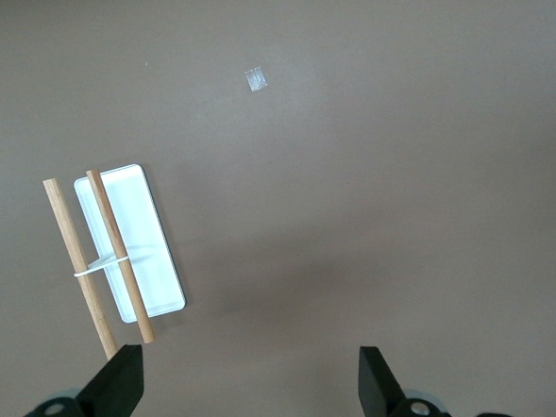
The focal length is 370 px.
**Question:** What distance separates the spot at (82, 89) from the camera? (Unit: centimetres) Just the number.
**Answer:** 53.9

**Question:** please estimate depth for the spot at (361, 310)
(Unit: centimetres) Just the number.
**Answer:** 60.2

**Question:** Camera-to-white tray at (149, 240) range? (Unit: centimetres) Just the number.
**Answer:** 56.9

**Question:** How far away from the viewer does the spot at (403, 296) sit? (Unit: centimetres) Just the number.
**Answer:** 60.1

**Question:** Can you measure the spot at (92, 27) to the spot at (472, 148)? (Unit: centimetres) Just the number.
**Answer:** 59.7

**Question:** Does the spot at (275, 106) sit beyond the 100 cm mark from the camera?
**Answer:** no

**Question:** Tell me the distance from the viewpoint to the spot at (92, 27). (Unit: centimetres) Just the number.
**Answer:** 52.8

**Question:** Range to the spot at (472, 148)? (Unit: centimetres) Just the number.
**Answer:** 57.0

